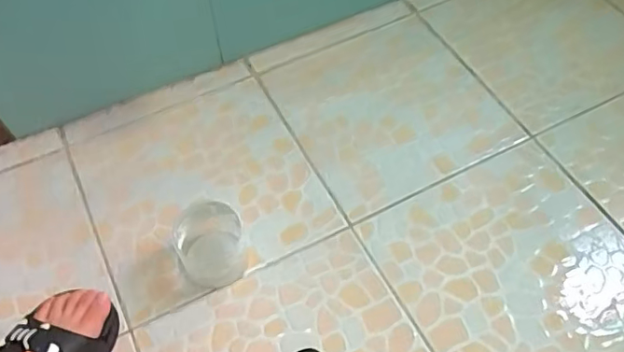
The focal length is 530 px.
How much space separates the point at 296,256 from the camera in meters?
0.671

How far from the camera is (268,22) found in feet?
3.403

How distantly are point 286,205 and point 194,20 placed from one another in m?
0.470

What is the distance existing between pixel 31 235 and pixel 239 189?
0.934 feet

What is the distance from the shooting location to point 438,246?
2.200ft

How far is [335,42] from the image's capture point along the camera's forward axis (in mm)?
866

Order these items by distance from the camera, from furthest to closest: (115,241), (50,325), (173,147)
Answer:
(173,147) → (115,241) → (50,325)

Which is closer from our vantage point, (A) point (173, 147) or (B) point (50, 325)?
(B) point (50, 325)

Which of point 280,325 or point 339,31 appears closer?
point 280,325

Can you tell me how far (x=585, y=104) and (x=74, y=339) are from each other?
763mm

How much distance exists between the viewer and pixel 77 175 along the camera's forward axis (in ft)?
2.369

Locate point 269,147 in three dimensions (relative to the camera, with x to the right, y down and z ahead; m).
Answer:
(-0.062, -0.040, 0.759)

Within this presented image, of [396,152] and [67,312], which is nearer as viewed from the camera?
[67,312]

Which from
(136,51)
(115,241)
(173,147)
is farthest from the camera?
(136,51)

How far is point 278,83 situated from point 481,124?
1.028 feet

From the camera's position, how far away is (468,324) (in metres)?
0.619

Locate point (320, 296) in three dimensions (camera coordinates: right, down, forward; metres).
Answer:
(0.010, 0.147, 0.639)

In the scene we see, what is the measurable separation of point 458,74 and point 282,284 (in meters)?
0.440

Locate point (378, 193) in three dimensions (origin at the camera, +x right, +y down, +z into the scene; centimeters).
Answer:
(9.0, 2.4, 71.6)

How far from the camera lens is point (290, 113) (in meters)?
0.791

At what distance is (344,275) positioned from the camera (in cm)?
65.7

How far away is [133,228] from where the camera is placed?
0.679 metres

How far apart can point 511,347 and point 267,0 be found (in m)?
0.710
